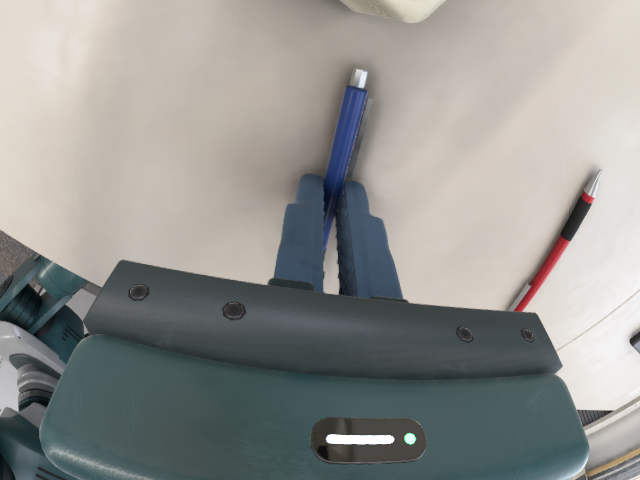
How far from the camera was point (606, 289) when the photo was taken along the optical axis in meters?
0.204

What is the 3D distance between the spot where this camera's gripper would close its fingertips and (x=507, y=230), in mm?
107

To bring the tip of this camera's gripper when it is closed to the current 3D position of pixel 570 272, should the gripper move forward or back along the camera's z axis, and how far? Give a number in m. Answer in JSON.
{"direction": "forward", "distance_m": 0.037}

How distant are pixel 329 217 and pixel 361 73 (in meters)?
0.068

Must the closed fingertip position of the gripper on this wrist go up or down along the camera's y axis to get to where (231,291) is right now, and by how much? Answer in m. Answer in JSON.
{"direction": "down", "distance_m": 0.032}

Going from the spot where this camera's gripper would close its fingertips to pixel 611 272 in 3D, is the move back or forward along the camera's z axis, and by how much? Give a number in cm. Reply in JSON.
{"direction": "forward", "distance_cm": 3.8}

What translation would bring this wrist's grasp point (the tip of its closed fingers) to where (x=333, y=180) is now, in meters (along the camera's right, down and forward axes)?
(0.001, -0.005, -0.015)

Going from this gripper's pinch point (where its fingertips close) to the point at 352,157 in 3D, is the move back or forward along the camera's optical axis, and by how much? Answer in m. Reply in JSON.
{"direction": "back", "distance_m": 0.020}

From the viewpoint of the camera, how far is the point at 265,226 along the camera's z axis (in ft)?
0.545

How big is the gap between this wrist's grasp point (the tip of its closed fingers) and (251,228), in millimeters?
47

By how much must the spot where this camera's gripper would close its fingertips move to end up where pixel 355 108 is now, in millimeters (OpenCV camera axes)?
(9, -29, -37)

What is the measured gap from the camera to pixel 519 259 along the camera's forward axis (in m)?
0.179

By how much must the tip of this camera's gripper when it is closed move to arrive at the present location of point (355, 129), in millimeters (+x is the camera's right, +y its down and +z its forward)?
(10, -23, -30)

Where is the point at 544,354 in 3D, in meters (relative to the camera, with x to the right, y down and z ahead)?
(0.056, 0.029, 0.062)

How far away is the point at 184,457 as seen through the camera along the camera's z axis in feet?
0.114

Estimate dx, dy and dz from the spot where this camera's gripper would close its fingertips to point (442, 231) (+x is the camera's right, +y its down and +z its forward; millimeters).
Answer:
(63, 17, 14)

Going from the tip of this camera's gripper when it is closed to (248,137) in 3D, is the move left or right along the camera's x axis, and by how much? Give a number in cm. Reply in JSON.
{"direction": "left", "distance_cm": 3.6}

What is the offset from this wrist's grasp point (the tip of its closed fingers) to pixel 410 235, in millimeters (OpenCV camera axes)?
(45, 19, 17)
